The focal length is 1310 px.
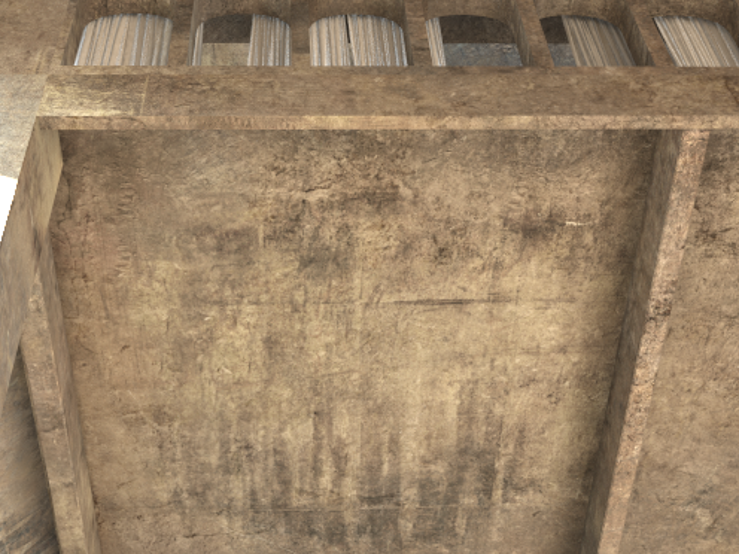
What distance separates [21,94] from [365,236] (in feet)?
9.03

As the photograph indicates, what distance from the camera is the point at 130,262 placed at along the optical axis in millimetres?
10169

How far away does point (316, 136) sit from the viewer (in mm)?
9587

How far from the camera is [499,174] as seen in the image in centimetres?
986

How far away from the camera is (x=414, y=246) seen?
10210 millimetres

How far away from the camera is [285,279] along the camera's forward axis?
1034 cm

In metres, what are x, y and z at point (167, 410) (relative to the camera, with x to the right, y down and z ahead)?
(-1.71, 1.14, 11.09)

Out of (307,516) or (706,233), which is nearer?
(706,233)

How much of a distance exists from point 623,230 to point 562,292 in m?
0.73

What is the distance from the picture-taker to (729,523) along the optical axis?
12296 millimetres

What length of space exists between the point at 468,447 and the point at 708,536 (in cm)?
271

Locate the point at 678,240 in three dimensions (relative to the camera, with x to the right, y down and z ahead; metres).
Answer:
(2.27, -0.26, 9.62)

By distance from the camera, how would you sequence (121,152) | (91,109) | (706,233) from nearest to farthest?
(91,109) < (121,152) < (706,233)

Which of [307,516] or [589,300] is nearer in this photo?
[589,300]

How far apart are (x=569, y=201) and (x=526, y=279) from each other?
77cm

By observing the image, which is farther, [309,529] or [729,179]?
[309,529]

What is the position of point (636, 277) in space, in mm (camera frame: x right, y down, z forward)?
(2105, 10, 10303)

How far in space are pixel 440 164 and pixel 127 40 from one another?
2650 mm

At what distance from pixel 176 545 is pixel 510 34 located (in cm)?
553

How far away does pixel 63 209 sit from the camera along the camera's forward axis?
32.3 ft

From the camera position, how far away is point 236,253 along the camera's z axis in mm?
10166

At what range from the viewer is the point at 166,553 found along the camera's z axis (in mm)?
12159

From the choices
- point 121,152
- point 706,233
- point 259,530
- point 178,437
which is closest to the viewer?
point 121,152
